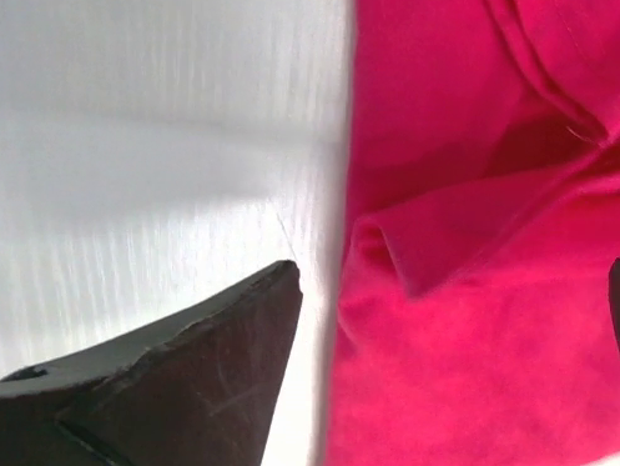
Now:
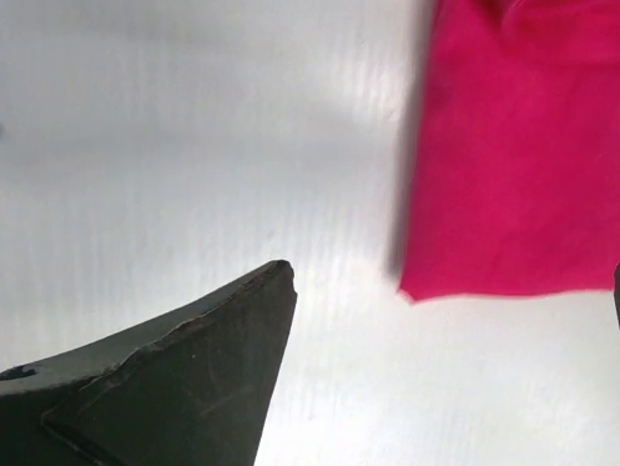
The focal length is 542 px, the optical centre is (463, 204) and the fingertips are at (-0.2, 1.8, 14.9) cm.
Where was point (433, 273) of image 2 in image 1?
out of view
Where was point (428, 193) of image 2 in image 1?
[342, 428]
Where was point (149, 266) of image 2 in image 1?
out of view
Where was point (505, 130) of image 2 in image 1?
[427, 359]
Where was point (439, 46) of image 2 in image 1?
[344, 301]
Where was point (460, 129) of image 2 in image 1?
[374, 369]
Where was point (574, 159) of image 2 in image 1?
[508, 368]
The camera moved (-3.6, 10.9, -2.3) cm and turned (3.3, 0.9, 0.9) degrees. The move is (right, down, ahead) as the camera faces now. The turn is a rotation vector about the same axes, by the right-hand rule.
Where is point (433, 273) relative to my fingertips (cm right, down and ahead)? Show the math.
Match in image 1: out of view, so can't triangulate
Depth ≈ 24.6 cm
Right of the camera = (x − centre x) × depth ÷ focal length = (433 − 463) × 24.6 ÷ 542 = -1.4 cm
Down from the camera = (y − centre y) × depth ÷ focal length = (273 − 204) × 24.6 ÷ 542 = 3.1 cm
Offset = (right, down, depth) − fingertips = (-1.4, 3.1, 24.6) − (-0.2, 1.8, 14.9) = (-1.2, 1.3, 9.7) cm
Is that point where the fingertips would close? no
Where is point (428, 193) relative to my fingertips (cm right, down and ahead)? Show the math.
Match in image 1: (342, 428)
Lens distortion: small
Corrected for the turn = (342, 428) rotated by (-3.3, -0.9, -0.9) degrees = (334, 468)
Shift in y = 468 − 193 = 275 px
Pixels from centre = 468 − 204 = 264 px
Depth = (focal length × move down − pixels from centre × move ahead) ÷ shift = (542 × 10.9 − 264 × (-2.3)) ÷ 275 = (5907.8 − (-607.2)) ÷ 275 = 6515 ÷ 275 = 23.7 cm
Right of the camera = (x − centre x) × depth ÷ focal length = (428 − 463) × 23.7 ÷ 542 = -1.5 cm
Down from the camera = (y − centre y) × depth ÷ focal length = (193 − 204) × 23.7 ÷ 542 = -0.5 cm
Offset = (right, down, depth) − fingertips = (-1.5, -0.5, 23.7) − (-0.2, 1.8, 14.9) = (-1.3, -2.3, 8.8) cm
Is that point where the fingertips would close? no
